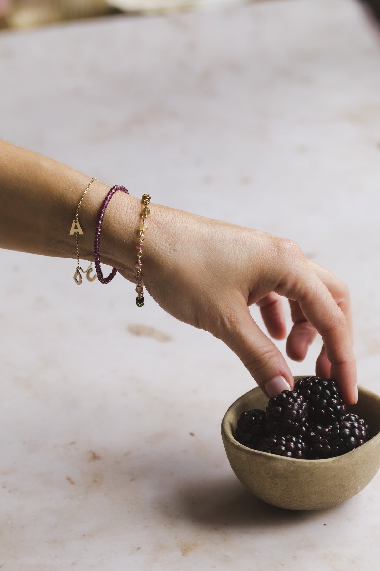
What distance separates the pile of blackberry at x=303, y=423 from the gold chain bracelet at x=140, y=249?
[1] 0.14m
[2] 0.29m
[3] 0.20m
1
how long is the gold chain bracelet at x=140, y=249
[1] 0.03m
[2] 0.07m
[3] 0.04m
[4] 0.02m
2
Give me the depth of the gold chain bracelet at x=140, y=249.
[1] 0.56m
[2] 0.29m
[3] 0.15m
1
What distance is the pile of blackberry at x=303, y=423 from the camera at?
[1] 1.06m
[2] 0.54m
2
